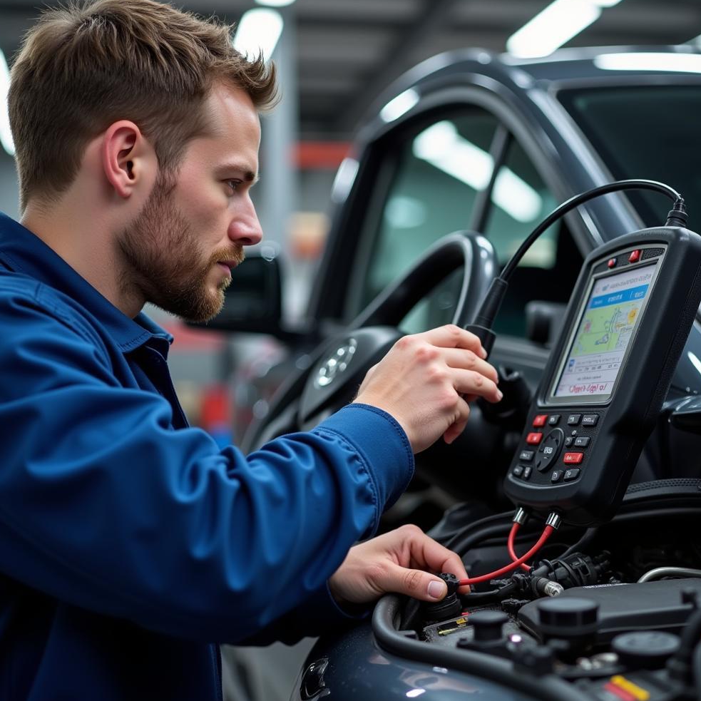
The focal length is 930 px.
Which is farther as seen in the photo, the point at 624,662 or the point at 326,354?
the point at 326,354

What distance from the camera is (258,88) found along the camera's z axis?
3.86 ft

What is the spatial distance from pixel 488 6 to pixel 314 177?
5.24 meters

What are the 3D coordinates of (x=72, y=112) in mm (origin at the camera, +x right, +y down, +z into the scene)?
(-320, -274, 1070)

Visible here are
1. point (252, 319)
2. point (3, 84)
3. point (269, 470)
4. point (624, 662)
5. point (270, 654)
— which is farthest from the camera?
point (3, 84)

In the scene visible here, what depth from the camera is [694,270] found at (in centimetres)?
101

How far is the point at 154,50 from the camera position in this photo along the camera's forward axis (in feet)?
3.56

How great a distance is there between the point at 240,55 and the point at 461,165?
116cm

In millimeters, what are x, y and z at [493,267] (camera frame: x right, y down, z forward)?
(202, -117, 1307)

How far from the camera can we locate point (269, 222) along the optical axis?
25.1 ft

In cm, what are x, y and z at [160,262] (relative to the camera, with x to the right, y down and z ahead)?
(-22, -10, 108)

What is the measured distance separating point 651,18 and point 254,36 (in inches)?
180

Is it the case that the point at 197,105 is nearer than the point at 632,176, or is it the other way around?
the point at 197,105

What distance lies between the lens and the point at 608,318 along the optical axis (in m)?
1.10

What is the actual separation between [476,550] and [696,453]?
297 millimetres

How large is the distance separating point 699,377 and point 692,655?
511 mm

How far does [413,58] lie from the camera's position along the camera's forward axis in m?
11.2

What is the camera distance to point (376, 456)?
0.93 metres

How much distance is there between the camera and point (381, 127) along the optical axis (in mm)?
2515

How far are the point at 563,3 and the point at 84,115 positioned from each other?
30.1ft

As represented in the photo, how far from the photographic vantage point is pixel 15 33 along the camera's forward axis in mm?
9837

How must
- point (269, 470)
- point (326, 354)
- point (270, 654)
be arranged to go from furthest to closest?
point (270, 654), point (326, 354), point (269, 470)

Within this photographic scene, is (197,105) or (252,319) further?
(252,319)
